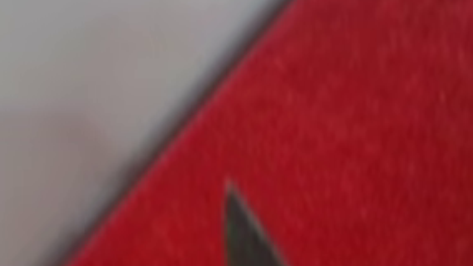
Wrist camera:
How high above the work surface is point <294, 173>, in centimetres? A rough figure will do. 0 centimeters
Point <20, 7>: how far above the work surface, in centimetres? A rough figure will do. 7 centimeters
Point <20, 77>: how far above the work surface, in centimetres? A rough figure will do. 5 centimeters
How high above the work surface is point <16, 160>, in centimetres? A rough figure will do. 4 centimeters
